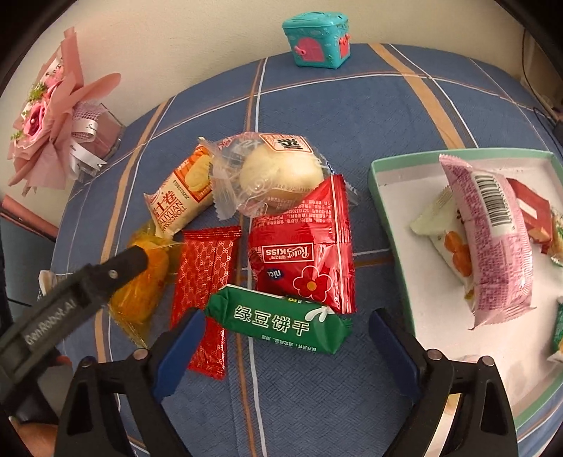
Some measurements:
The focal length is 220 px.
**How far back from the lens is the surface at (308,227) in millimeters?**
Maybe 110 millimetres.

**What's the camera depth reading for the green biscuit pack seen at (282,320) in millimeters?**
That's 104 millimetres.

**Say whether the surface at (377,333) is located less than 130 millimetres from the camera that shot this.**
Yep

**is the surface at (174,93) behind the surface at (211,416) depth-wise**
Yep

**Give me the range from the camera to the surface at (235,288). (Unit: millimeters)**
Approximately 112 millimetres.

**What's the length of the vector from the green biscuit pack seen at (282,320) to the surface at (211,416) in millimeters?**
Roughly 122 millimetres in a straight line.

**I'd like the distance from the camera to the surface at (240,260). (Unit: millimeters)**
Close to 166 millimetres.

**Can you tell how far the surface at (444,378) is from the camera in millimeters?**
Roughly 50 millimetres.

